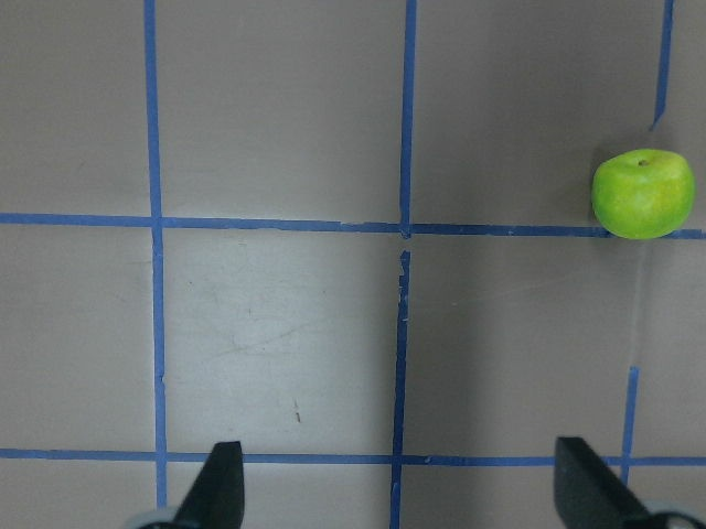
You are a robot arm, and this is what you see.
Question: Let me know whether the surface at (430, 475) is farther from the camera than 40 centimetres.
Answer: yes

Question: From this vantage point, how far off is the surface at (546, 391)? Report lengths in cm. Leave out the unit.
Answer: 52

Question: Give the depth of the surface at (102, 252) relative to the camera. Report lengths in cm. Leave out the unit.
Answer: 49

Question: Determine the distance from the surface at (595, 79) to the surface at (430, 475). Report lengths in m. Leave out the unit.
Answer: 0.42

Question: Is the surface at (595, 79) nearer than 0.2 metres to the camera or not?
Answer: no

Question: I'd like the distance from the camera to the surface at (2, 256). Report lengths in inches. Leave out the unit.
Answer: 19

